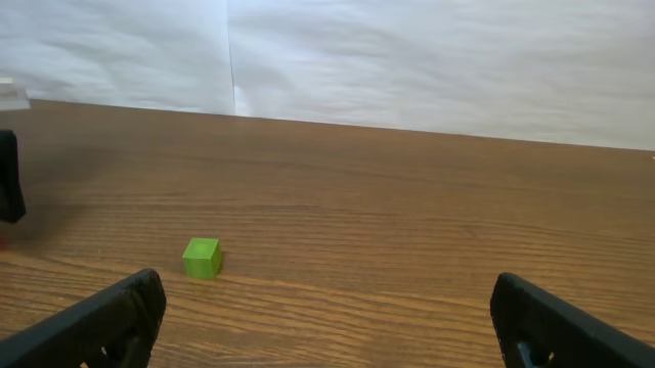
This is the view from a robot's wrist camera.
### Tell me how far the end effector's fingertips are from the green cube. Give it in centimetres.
23.7 cm

